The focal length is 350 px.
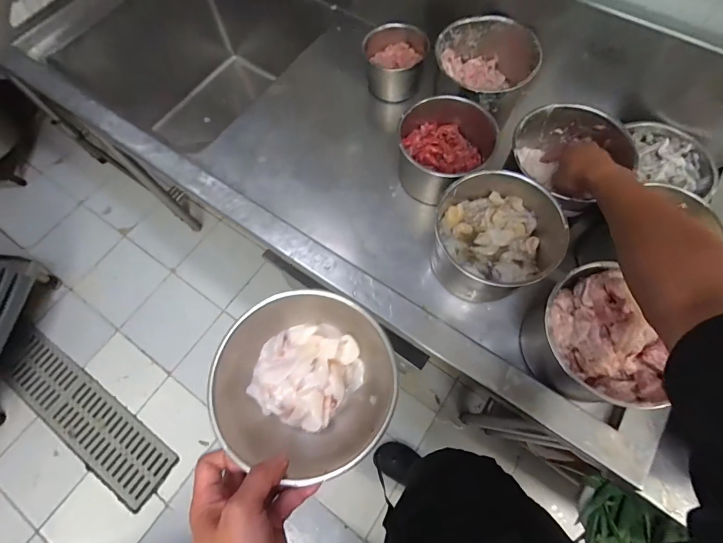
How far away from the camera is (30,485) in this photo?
4.029ft

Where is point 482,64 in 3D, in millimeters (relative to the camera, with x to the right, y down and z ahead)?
(235, -403, 680)

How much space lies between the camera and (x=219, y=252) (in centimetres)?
158.8

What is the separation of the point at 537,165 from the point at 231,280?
1394 mm

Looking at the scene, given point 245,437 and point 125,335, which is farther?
point 125,335

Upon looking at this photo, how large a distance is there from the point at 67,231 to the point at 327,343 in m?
1.67

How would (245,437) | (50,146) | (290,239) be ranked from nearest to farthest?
(245,437)
(290,239)
(50,146)

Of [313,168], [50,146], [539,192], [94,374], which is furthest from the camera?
[50,146]

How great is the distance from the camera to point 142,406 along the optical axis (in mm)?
1312

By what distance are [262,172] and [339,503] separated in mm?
1115

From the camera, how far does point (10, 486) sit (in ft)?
4.04

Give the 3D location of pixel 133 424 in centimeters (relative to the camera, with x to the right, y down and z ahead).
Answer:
(-84.4, 56.8, 129.3)

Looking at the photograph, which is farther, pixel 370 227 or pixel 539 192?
pixel 370 227

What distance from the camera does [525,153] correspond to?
2.057 ft

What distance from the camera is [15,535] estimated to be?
1218 mm

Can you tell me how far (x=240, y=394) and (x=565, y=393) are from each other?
0.41 m

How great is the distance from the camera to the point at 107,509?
1.19 m

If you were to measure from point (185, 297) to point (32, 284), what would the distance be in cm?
54.2

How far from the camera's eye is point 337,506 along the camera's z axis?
3.871 feet

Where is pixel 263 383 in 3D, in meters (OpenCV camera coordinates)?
(-0.101, 0.115, 0.358)

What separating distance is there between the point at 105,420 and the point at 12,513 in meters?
0.41

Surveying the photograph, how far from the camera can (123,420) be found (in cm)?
129.6

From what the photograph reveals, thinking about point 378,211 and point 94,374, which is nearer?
point 378,211
